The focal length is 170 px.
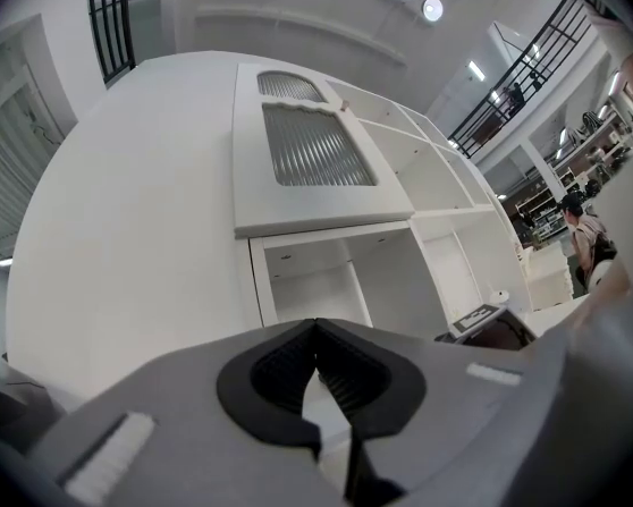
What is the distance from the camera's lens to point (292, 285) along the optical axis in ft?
1.420

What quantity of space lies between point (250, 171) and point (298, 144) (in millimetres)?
111

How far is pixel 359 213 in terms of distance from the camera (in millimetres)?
234

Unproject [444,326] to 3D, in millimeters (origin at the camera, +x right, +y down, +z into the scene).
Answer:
(218, 130, 246)

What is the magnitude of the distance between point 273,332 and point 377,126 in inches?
22.40

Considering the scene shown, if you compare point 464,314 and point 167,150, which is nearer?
point 167,150

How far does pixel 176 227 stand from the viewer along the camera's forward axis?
1.263ft

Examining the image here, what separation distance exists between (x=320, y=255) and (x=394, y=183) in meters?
0.196

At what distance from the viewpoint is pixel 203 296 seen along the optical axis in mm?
360

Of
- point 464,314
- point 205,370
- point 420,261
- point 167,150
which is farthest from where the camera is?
point 464,314

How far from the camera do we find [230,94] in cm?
62.8

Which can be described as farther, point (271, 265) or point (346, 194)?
point (271, 265)

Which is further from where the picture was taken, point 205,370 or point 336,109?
point 336,109

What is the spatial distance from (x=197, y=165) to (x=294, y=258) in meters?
0.508

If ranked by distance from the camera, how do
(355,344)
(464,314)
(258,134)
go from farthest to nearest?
1. (464,314)
2. (258,134)
3. (355,344)

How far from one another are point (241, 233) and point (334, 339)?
0.494ft

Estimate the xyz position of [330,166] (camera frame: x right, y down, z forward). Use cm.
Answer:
(2.4, -14.5, 26.1)

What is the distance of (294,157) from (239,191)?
11.1 cm

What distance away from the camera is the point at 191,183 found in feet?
1.425

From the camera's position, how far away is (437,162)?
515 mm

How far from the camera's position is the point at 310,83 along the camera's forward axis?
1.285 ft

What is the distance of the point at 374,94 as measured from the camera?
0.552 metres

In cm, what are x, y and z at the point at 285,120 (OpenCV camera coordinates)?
(-6.3, -26.1, 27.8)
